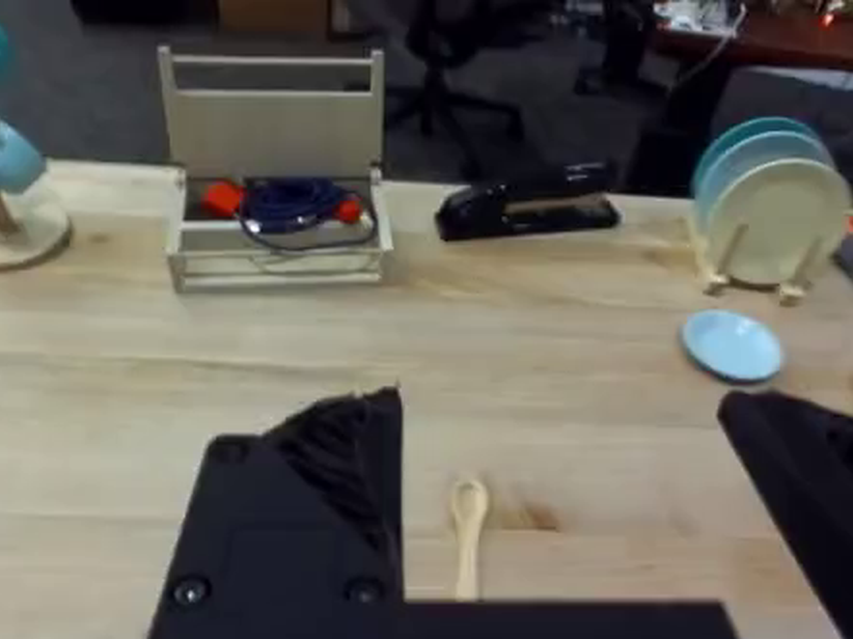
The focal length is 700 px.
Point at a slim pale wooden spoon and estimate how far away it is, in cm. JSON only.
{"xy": [471, 499], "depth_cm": 47.0}
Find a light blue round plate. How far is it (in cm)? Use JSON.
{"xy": [732, 346], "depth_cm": 58.9}
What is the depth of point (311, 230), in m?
0.597
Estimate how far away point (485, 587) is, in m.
0.431
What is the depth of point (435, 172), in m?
2.291
